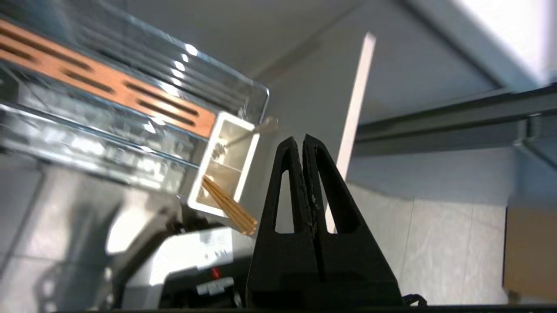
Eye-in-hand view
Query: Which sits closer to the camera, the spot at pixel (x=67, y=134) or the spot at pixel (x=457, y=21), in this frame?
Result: spot at pixel (x=457, y=21)
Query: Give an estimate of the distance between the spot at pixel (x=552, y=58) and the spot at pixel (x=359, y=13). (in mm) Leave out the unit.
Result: 315
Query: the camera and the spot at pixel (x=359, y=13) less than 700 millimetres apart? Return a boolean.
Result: True
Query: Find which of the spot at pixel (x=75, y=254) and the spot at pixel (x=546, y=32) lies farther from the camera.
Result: spot at pixel (x=75, y=254)
